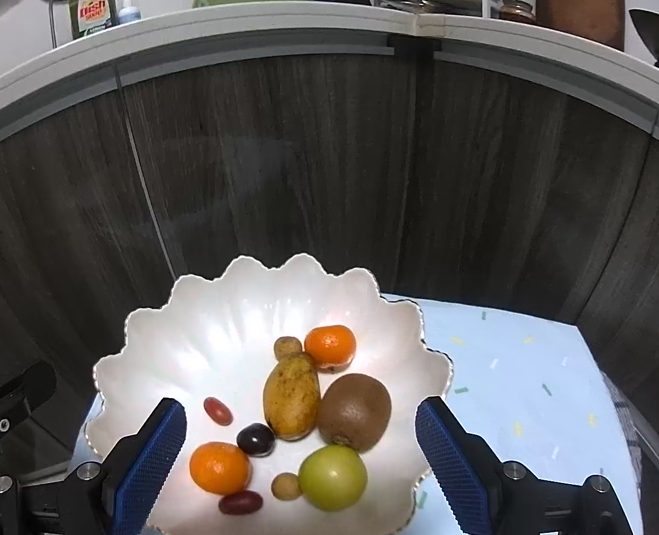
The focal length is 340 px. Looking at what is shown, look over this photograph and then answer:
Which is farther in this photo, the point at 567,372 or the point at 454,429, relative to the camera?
the point at 567,372

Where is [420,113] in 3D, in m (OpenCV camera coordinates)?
(0.159, -0.269, 0.526)

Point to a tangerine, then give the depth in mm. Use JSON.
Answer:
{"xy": [219, 468], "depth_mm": 191}

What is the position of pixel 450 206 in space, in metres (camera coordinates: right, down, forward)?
(0.206, -0.107, 0.547)

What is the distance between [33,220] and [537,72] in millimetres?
654

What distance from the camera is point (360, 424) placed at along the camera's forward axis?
0.716 ft

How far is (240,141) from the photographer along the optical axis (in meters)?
0.417

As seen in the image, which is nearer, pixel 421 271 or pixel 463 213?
pixel 463 213

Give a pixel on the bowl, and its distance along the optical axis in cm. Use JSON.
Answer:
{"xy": [197, 326], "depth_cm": 30.8}

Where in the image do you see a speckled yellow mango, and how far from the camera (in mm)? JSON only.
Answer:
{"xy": [291, 395], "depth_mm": 241}

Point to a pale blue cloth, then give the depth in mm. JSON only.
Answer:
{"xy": [515, 380], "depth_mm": 297}

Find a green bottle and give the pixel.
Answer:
(94, 8)

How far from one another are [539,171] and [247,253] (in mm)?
445

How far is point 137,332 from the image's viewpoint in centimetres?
26.7

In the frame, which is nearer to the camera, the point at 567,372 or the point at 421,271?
the point at 567,372

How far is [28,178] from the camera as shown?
0.895 ft

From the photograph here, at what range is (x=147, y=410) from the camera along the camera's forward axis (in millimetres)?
243

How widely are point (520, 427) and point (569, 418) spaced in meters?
0.065

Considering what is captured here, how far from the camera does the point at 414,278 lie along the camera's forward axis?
0.698m

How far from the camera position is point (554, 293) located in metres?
0.404

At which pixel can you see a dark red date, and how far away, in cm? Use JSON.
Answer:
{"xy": [241, 502], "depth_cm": 18.9}

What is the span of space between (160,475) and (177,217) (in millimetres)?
402

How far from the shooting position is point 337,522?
182mm
